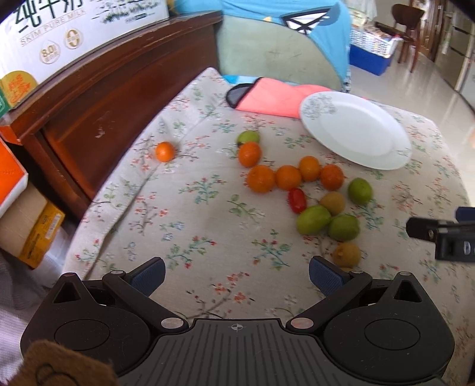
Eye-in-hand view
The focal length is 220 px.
Toward the white plate at column 347, row 123, the green fruit at column 314, row 219 must move in the image in this vertical direction: up.
To sit at the horizontal centre of the frame, the green fruit at column 314, row 219 should move left.
Along the camera's depth axis, the green fruit at column 314, row 219 relative to the white plate at column 347, row 123 is closer.
For the white plate at column 347, row 123 to be centred across the width of the image, it must move to the left.
